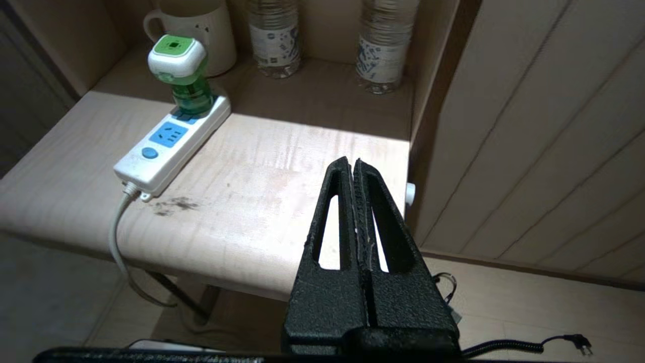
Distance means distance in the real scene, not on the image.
**Report the point-to-point distance between point x=572, y=269 and point x=179, y=97. Reply in plain English.**
Measured in 3D, the distance from point x=572, y=269 to point x=179, y=97 is 109.5 centimeters.

**Give a pixel on a long white power strip, and its distance along the optical axis in centimeters. Not visible? Then just say 'null'.**
x=172, y=142, 38.7 centimeters

**How far off is point x=172, y=78 from whoever took this picture? Reply in plain English.**
The depth at point x=172, y=78 is 35.5 centimeters.

